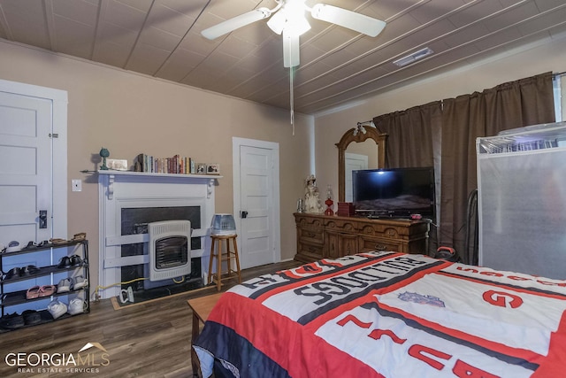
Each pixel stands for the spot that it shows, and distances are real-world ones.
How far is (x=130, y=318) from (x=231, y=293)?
5.82ft

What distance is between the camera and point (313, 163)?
4.95 m

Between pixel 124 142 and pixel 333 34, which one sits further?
pixel 124 142

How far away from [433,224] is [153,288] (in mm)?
3497

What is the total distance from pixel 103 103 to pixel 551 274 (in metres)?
4.51

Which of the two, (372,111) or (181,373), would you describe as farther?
(372,111)

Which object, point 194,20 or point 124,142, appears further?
point 124,142

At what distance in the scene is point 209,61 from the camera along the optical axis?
2.85m

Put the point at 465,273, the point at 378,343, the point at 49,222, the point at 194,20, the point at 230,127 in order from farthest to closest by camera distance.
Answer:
the point at 230,127, the point at 49,222, the point at 194,20, the point at 465,273, the point at 378,343

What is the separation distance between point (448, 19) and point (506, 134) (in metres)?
1.12

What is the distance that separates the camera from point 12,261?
2.51 metres

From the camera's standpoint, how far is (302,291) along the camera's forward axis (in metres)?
1.26

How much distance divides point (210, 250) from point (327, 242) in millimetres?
1688

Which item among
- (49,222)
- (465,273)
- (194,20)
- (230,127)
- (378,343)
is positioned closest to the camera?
(378,343)

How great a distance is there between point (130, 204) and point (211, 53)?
75.9 inches

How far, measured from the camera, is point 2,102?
2.46m

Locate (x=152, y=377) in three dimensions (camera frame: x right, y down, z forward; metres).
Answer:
(-0.84, 1.22, 1.71)

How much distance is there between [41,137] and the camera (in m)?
2.62

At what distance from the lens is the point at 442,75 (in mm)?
3184

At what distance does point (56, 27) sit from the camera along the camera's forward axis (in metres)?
2.25

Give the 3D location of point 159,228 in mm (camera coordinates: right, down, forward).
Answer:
(-1448, 467, 3100)

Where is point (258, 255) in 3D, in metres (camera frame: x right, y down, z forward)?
(-0.39, 1.06, 4.24)

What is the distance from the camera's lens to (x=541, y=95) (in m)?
2.45
